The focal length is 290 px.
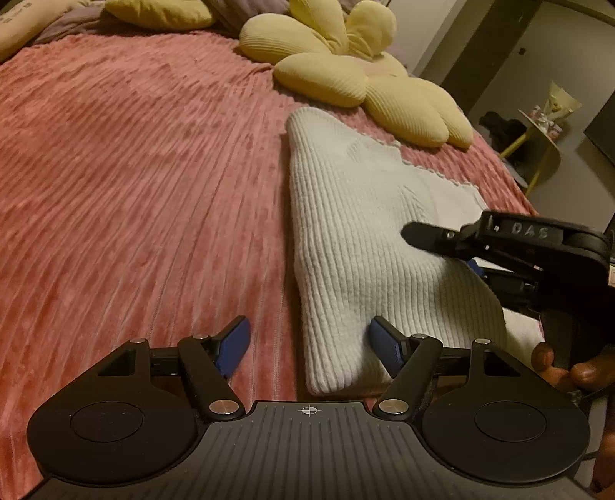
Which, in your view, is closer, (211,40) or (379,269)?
(379,269)

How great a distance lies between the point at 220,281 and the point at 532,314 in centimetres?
22.0

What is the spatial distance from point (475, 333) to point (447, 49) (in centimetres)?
387.6

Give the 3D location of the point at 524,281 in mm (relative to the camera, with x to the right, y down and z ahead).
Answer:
(158, 20, 167)

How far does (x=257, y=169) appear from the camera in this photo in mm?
237

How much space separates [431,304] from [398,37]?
2.070 metres

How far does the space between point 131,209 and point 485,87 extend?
3.268 meters

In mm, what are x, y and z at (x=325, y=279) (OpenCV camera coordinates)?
(8, 12, 141)

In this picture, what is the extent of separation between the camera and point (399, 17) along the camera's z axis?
1.347m

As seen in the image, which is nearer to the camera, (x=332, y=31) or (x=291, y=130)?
(x=291, y=130)

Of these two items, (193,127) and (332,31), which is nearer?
(193,127)

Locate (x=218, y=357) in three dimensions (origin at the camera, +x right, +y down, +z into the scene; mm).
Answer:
(-34, 38, 99)

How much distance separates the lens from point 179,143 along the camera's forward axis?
0.754 ft

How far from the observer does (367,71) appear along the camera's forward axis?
1.533 feet

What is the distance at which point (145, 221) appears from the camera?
168 millimetres

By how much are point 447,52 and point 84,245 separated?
3.953 meters

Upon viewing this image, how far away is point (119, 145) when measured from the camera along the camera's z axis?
20.7 centimetres

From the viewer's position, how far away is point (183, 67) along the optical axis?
1.116 ft

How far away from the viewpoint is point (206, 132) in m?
0.250

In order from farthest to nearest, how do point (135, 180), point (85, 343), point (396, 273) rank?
point (135, 180)
point (396, 273)
point (85, 343)

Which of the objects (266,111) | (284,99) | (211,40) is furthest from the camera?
(211,40)

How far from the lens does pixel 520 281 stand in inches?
6.68

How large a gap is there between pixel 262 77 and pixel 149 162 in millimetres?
271
